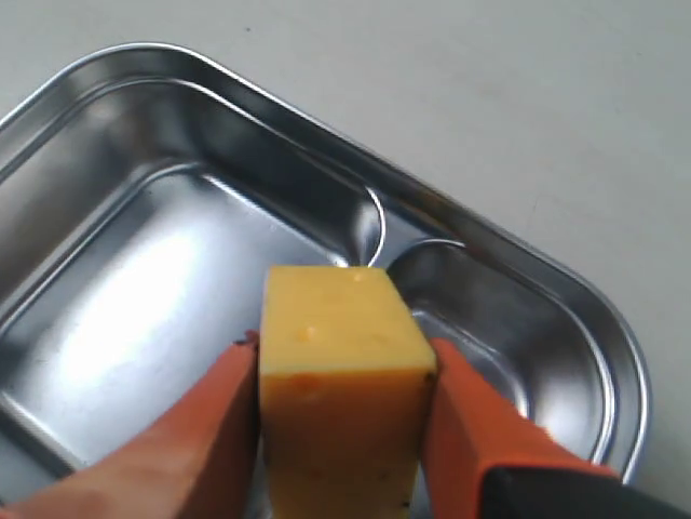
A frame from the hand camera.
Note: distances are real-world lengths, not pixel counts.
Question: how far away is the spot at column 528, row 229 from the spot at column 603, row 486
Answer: 19.0 centimeters.

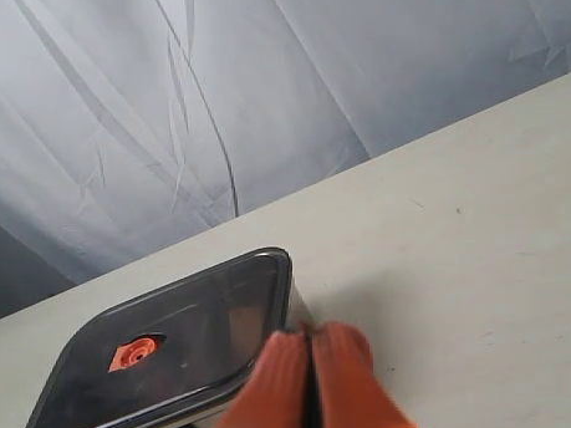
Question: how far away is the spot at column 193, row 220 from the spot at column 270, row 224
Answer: 25.3 centimeters.

